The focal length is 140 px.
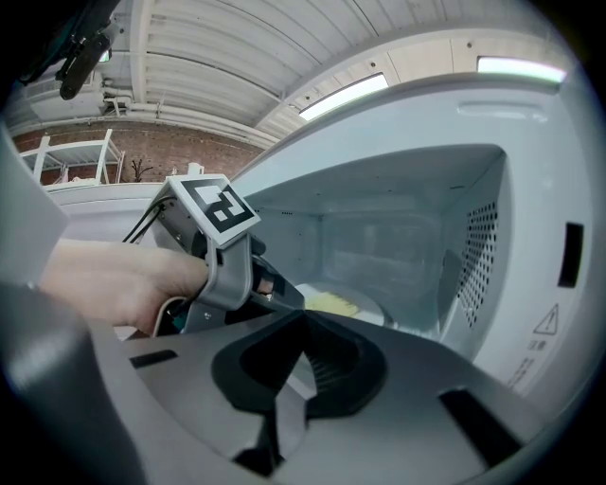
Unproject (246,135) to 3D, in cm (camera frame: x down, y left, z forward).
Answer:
(-167.3, 88.8, 190.6)

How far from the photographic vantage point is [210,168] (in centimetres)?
184.0

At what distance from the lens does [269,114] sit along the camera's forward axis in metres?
1.615

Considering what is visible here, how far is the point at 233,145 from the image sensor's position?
2.010 metres

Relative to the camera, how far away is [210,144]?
1.763m

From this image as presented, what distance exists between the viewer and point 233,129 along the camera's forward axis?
171.0 cm

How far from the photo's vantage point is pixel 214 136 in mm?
1771

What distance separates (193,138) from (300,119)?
68.18 inches

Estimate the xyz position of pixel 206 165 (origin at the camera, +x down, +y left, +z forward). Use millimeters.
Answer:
(-1141, 1449, 1791)

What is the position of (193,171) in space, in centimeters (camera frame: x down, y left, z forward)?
(-79.2, 125.8, 132.8)

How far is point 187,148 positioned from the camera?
5.034ft

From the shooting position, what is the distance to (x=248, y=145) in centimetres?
219.1

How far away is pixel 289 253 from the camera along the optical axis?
0.328 meters
